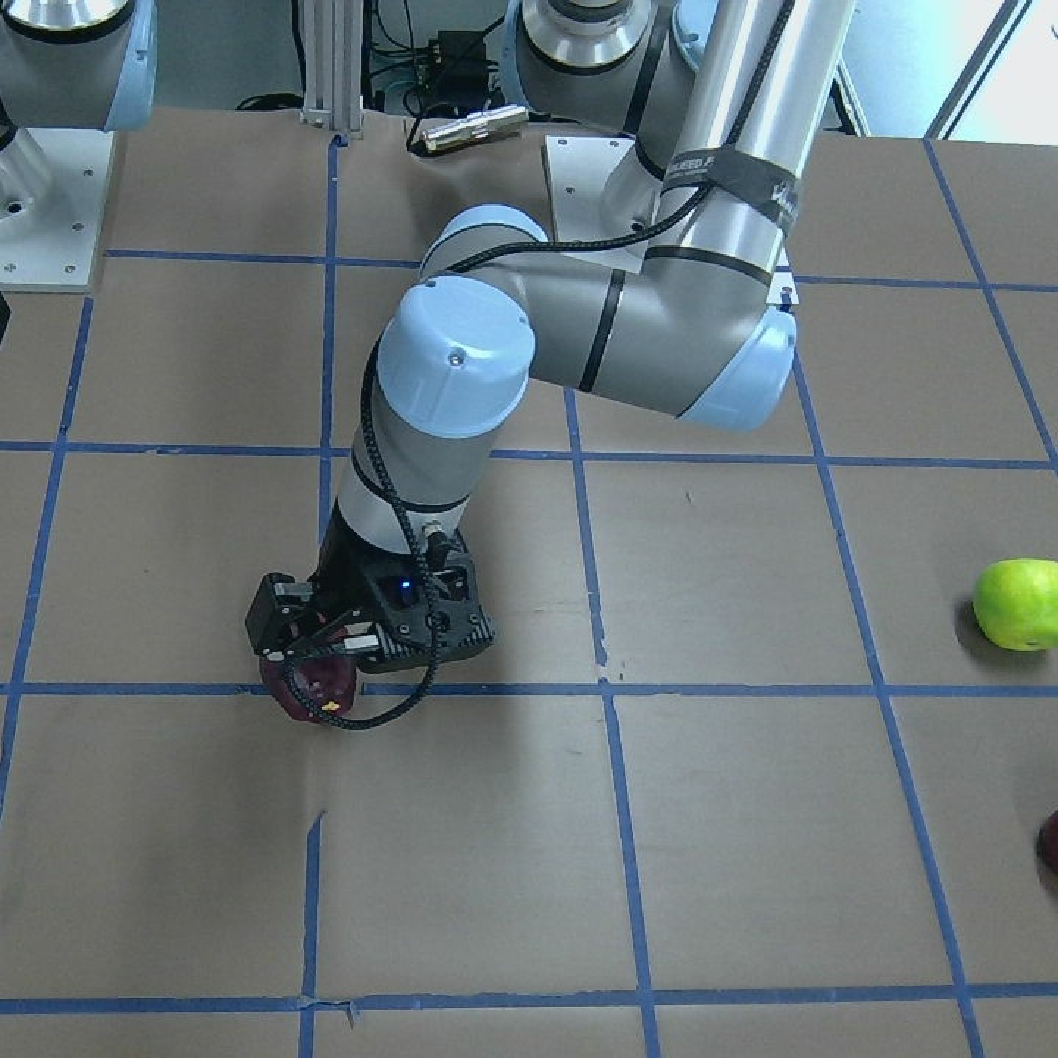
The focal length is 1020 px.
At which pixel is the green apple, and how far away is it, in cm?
(1026, 606), 84.6 cm
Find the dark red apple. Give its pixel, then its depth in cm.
(329, 682), 78.5 cm
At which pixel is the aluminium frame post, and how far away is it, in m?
(334, 31), 1.090 m
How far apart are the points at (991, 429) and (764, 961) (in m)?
0.595
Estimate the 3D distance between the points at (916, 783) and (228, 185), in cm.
90.9
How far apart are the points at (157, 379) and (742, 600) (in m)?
0.589
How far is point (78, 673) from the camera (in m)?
0.846
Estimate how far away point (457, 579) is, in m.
0.625
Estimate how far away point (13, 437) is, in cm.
96.1
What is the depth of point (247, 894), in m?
0.769
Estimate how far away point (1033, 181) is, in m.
1.213
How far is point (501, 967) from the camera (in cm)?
75.0
